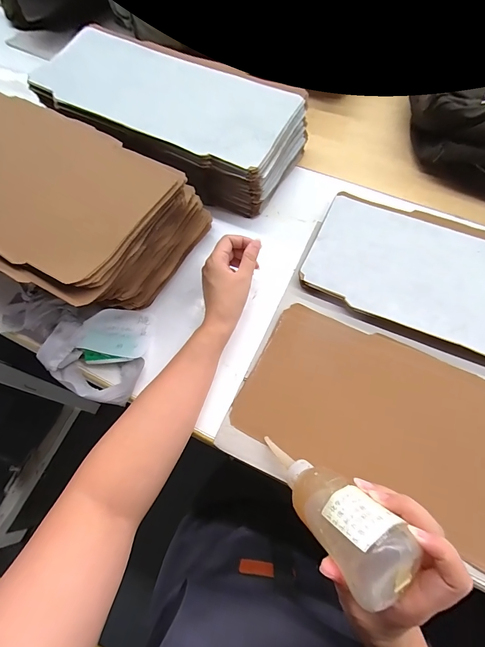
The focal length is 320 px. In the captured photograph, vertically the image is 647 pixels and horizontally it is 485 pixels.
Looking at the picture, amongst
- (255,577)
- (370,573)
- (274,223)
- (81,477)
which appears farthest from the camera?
(274,223)

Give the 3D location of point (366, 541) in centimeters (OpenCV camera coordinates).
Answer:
(8.7, 15.2, 22.3)

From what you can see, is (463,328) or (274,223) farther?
(274,223)

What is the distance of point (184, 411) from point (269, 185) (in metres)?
0.354

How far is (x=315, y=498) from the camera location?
0.879 feet

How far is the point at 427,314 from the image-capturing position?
0.415 m

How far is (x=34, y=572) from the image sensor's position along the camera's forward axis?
22.5 centimetres

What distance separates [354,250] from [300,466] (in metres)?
0.296

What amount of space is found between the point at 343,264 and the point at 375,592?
0.354 m

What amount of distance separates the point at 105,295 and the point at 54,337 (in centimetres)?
8.2

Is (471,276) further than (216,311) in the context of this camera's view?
Yes

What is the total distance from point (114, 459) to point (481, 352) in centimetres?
43.4

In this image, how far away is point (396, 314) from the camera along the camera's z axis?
41.7 centimetres

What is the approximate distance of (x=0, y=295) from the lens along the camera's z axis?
458 mm

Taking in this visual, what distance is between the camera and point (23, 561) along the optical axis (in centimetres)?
23.9

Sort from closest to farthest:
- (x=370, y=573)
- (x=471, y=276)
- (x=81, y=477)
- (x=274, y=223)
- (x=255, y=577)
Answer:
(x=370, y=573) → (x=81, y=477) → (x=255, y=577) → (x=471, y=276) → (x=274, y=223)

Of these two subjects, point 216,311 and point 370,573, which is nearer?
point 370,573

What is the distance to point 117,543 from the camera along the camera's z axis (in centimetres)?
27.6

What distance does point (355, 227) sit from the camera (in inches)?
18.13

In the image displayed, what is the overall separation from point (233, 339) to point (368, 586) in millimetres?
283

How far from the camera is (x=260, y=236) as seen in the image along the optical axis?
0.501 m

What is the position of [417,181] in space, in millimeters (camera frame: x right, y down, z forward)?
(289, -235, 534)

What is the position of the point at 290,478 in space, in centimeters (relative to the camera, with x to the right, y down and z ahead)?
(4.6, 15.0, 31.1)
